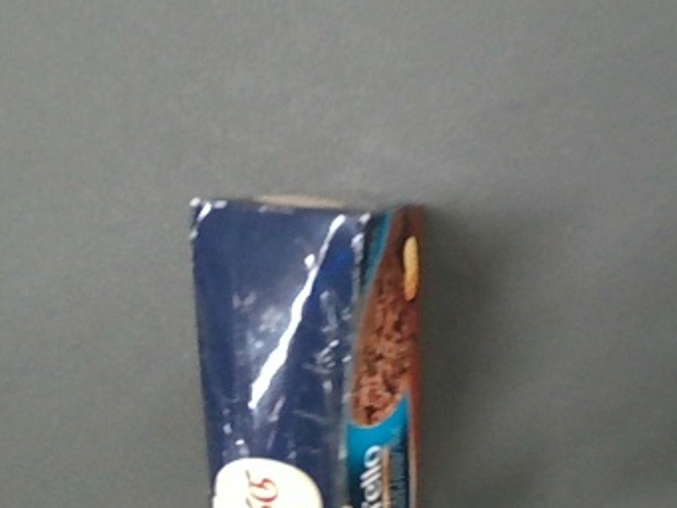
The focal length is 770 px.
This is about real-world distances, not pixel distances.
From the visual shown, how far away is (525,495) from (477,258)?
0.094 m

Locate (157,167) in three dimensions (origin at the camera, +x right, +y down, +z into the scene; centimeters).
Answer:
(-6.6, -3.1, 30.3)

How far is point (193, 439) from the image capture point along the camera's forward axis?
1.018 feet

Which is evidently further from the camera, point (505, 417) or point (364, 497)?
point (505, 417)

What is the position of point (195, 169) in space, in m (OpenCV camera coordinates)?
(-0.052, -0.030, 0.300)

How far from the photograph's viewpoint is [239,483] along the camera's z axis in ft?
0.542

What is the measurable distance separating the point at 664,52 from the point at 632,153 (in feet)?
0.117

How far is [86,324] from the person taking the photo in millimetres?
315

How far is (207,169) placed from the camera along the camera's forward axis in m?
0.299

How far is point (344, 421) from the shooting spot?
6.80 inches

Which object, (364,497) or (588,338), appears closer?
(364,497)

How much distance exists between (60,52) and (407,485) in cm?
20.2

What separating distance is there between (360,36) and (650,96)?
0.105m

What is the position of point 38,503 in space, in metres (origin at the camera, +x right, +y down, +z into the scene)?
(-0.122, 0.103, 0.328)

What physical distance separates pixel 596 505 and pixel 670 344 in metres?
0.069

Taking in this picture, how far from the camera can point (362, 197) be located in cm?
28.8

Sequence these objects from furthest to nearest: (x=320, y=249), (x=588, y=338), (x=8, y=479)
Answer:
(x=8, y=479), (x=588, y=338), (x=320, y=249)

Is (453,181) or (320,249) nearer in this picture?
(320,249)

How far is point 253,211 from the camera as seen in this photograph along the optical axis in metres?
0.165

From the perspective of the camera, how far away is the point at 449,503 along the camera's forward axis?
11.46 inches

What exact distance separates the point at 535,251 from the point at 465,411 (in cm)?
6.6

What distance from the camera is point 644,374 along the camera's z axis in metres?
0.271

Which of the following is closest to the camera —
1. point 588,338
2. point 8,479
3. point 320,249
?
point 320,249
